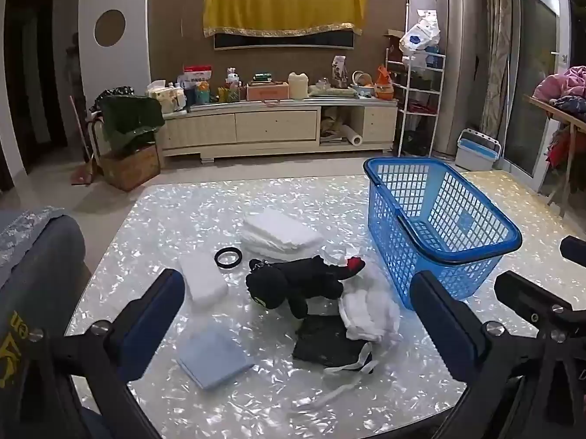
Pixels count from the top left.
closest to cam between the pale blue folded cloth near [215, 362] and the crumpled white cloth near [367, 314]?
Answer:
the pale blue folded cloth
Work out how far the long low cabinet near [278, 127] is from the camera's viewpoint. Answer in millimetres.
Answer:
1735 millimetres
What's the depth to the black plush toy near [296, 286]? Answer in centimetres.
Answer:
32.9 centimetres
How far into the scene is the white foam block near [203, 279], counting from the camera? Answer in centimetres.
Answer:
36.2 centimetres
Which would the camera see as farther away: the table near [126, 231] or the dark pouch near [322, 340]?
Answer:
the table
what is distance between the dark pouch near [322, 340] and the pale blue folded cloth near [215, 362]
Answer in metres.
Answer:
0.133 metres
